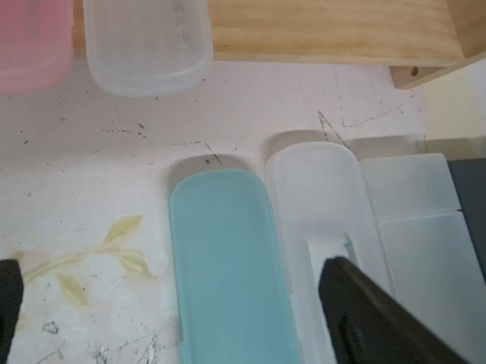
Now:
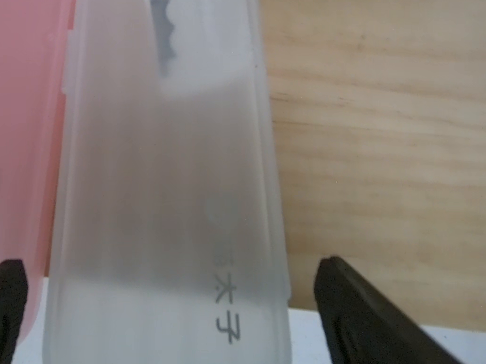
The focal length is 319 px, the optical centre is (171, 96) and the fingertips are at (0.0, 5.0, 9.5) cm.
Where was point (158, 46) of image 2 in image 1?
out of view
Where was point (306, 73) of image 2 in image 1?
out of view
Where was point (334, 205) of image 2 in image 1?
[231, 4]
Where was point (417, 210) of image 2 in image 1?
[270, 5]
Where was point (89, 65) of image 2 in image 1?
out of view
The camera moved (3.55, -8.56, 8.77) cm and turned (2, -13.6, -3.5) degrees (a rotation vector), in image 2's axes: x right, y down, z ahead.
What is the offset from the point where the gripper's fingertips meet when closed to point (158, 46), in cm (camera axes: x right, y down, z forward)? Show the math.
Same point in image 1: out of view, so can't triangulate
Depth by eye ≈ 12.2 cm
Right of the camera = (x - centre x) · depth / focal length = (158 - 171) · 12.2 / 319 = -0.5 cm
Down from the camera = (y - centre y) · depth / focal length = (46 - 96) · 12.2 / 319 = -1.9 cm
Offset = (right, down, depth) - fingertips = (-0.5, -1.9, 12.2) - (0.0, 5.0, 9.5) = (-0.5, -6.9, 2.7) cm
Between the fingers? no
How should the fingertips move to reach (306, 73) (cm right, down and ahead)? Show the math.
Same point in image 1: out of view, so can't triangulate
Depth by eye ≈ 13.4 cm
Right of the camera = (x - centre x) · depth / focal length = (306 - 171) · 13.4 / 319 = 5.7 cm
Down from the camera = (y - centre y) · depth / focal length = (73 - 96) · 13.4 / 319 = -1.0 cm
Offset = (right, down, depth) - fingertips = (5.7, -1.0, 13.4) - (0.0, 5.0, 9.5) = (5.7, -6.0, 3.9) cm
Between the fingers? no
